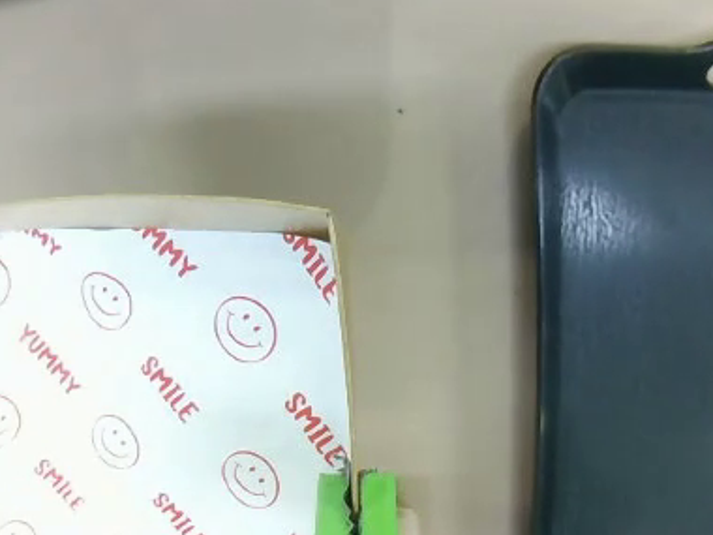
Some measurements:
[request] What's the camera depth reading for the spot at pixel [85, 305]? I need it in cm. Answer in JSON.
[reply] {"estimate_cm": 16.4}
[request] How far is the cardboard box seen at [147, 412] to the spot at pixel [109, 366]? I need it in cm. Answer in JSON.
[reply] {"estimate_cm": 1.5}
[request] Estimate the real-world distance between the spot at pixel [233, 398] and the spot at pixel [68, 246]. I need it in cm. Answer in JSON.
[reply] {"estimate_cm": 5.7}
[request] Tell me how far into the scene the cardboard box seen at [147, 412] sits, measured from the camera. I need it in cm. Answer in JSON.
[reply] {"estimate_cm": 16.5}
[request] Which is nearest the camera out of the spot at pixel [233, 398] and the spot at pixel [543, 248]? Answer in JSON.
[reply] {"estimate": "spot at pixel [233, 398]"}
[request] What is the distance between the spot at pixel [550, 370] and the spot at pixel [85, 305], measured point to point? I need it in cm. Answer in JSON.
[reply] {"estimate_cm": 25.1}
